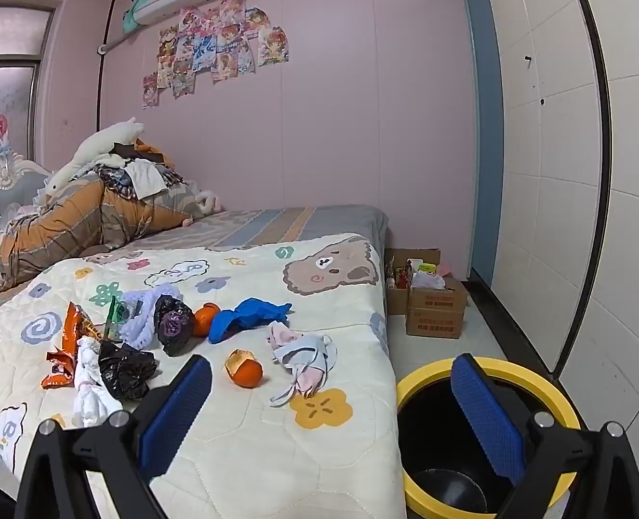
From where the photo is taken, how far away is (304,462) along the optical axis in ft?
0.697

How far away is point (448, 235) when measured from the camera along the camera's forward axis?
1.760 m

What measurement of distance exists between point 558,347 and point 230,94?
7.274ft

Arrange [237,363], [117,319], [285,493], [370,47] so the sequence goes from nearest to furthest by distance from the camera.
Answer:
[285,493]
[237,363]
[117,319]
[370,47]

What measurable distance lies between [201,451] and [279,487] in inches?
3.11

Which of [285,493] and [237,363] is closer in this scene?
[285,493]

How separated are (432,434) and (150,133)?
246.2 centimetres

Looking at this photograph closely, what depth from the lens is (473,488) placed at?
1.179 feet

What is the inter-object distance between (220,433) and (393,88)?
72.27 inches

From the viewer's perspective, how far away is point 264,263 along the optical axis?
71.7 centimetres

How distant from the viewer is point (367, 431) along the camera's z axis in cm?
24.4

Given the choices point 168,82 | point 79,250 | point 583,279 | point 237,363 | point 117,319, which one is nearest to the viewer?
point 237,363

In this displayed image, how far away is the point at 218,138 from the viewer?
181.7 cm

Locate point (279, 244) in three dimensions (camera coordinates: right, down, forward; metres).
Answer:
(-0.118, -0.045, 0.862)

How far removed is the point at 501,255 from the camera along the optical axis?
1.273 metres

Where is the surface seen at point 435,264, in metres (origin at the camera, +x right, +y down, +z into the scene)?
(0.748, 0.027, 1.808)

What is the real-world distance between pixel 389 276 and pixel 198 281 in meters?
1.251

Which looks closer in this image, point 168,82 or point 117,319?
point 117,319

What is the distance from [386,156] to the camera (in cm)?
167.8

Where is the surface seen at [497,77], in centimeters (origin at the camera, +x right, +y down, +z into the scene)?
(88.9, -94.6, 109.4)

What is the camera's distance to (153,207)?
137.2 cm

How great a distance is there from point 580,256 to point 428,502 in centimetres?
86.6

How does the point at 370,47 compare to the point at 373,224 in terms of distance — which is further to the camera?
the point at 370,47
